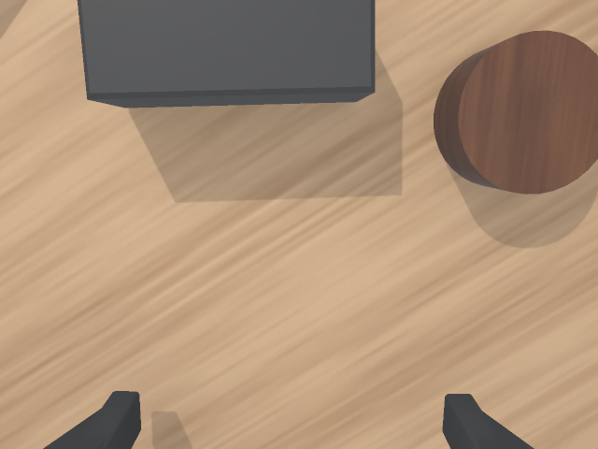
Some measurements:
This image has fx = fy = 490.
Query: Gripper pointing at the spot at [535, 202] with under 2 inches of offset from its axis? Return JSON.
Result: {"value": false}
Query: In the wrist camera image, what side-to-side and up-down translation aligns the tool tip with the cylinder at pixel [521, 113], in inches? Return JSON. Count left and down as positive.
Result: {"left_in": -2.4, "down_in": -3.4}
Query: Robot self-check: advance 0.4 inches in gripper direction; still short of the spot at [535, 202]? Return JSON.
Result: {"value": true}
Query: What direction, left or right, puts the gripper in line with the block at pixel [227, 51]? Return JSON.
Result: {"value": "left"}
